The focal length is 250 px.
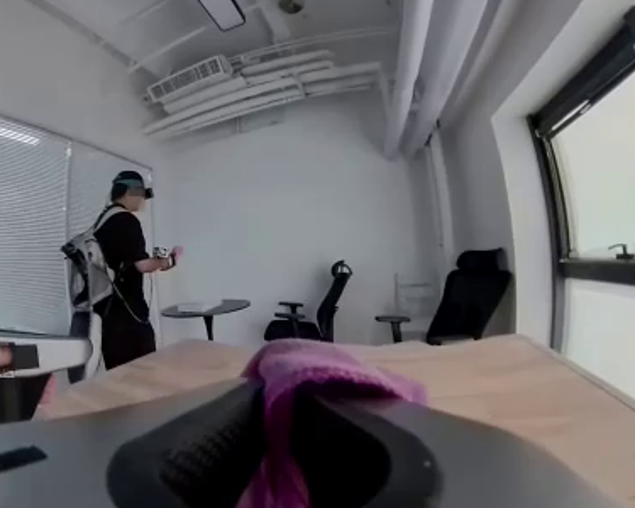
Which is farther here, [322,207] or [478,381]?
[322,207]

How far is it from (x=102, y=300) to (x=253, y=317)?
65.25 inches

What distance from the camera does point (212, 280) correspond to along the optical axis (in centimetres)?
268.5

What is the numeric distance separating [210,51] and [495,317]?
341.5 centimetres

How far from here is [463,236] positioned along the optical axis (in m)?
1.945

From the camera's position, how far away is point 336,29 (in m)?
2.065

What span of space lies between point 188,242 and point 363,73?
258.9 centimetres

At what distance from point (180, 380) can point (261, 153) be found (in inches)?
99.46

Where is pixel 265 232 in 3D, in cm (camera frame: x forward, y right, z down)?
(261.1, -54.3, -22.2)

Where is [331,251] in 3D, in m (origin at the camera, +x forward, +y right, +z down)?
(2.501, 0.134, -0.025)

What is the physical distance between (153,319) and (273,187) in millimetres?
2055

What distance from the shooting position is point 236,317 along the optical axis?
103.07 inches

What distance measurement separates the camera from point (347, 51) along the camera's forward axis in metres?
2.247

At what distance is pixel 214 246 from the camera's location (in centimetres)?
269.6

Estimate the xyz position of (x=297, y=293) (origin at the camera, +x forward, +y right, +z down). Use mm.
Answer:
(2534, -199, 400)

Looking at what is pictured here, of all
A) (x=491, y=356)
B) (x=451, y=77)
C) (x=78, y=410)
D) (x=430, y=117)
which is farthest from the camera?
(x=430, y=117)

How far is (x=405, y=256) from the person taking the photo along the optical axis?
237.8 centimetres

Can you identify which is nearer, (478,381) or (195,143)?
(478,381)

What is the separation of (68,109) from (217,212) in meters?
1.865

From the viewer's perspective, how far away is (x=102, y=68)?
174.2 cm

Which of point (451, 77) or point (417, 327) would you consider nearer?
point (451, 77)

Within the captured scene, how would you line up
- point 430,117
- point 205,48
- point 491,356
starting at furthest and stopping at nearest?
point 205,48, point 430,117, point 491,356

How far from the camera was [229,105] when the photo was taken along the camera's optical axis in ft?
7.625
